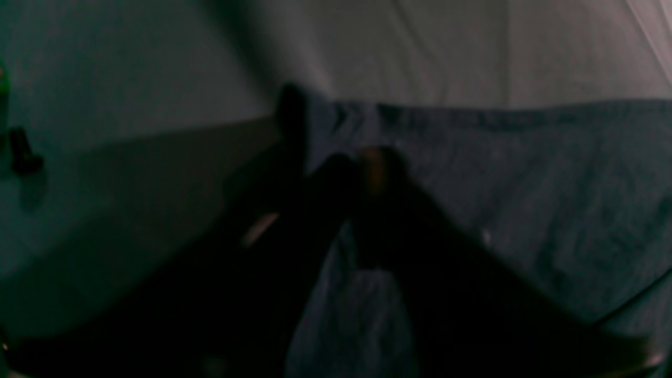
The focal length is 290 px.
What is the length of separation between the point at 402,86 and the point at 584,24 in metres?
0.124

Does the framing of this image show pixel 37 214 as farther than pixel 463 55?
No

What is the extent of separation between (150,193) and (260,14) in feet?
0.239

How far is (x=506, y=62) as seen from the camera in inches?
5.53

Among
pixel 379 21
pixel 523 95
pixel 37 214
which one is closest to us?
pixel 37 214

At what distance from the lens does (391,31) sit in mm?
119

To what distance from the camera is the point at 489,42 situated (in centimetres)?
13.6

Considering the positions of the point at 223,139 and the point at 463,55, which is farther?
the point at 463,55

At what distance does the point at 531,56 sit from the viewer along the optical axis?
0.478 feet

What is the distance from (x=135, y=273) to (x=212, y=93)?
66 millimetres

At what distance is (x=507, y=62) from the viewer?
141mm

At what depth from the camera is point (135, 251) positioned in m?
0.094

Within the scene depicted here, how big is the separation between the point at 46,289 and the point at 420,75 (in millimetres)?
156

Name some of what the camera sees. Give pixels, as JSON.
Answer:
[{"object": "navy fabric", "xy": [525, 184]}]

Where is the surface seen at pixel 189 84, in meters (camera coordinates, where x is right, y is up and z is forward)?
(-0.051, 0.036, 0.096)

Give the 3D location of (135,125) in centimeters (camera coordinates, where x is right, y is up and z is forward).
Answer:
(-6.7, 2.2, 9.2)

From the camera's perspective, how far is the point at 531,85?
146mm

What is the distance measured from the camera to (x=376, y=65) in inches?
4.65
